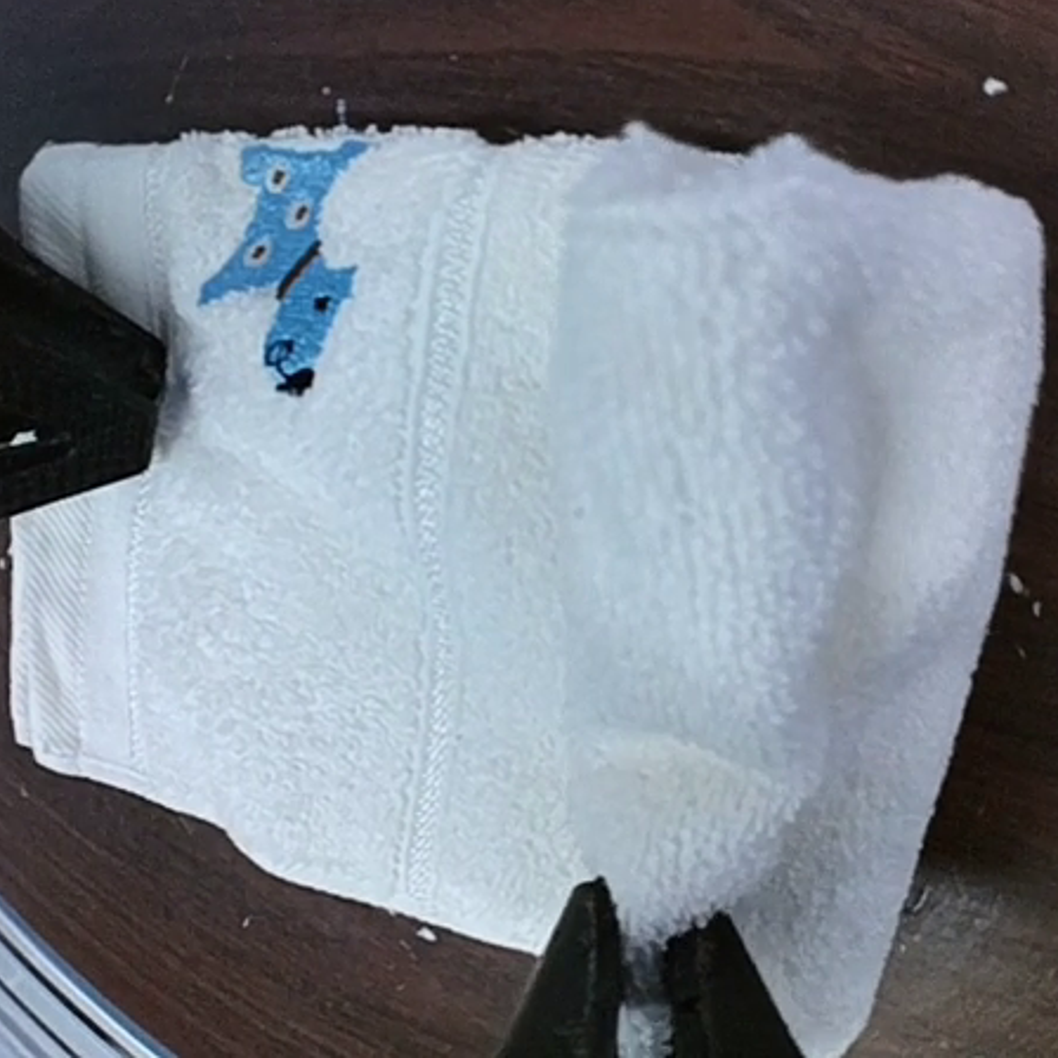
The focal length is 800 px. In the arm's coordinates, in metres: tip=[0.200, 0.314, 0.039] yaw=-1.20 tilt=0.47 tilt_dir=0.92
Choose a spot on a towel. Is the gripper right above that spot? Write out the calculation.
Towel: pixel (556, 549)
Going straight down, the gripper lands at: (645, 915)
Offset right in the image ≈ -0.014 m
Offset up in the image ≈ 0.047 m
Image right, in the arm's axes = (cos(yaw), sin(yaw)) = (cos(-1.20), sin(-1.20)) = (0.362, -0.932)
Image up, in the arm's axes = (-sin(yaw), cos(yaw)) = (0.932, 0.362)
Move = offset right · image right + offset up · image up = -0.014 · (0.362, -0.932) + 0.047 · (0.932, 0.362) = (0.039, 0.030) m
Goal = tip + move = (0.200, 0.314) + (0.039, 0.030) = (0.239, 0.344) m
Length of the move = √(0.039² + 0.030²) = 0.049 m
Lined up (within 0.02 m)? 0.049 ≥ 0.02, so no
